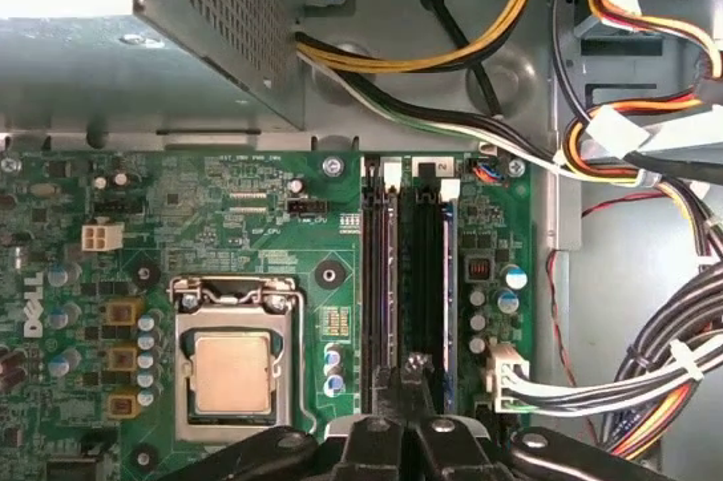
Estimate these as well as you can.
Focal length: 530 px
Hey, how wide's the bare processor socket?
3.1cm

Compute the depth of the bare processor socket in camera coordinates.
20.5cm

